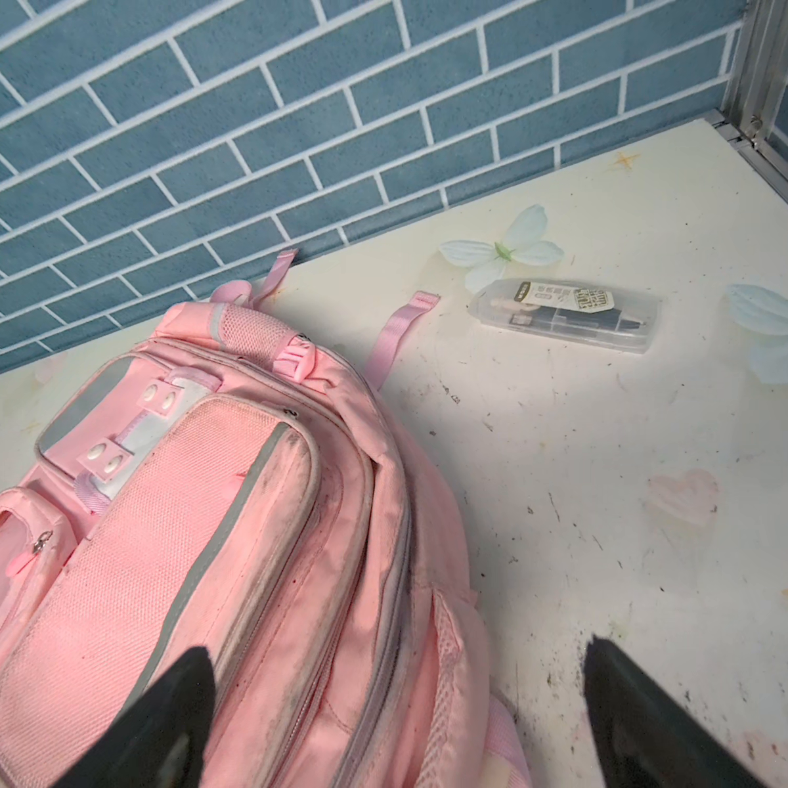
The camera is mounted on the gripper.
The TCP must translate sideways to align with the pen box at pixel (565, 317), by 14 cm right.
The along-axis distance from the fingertips to the pen box at pixel (565, 317) works out to 27 cm.
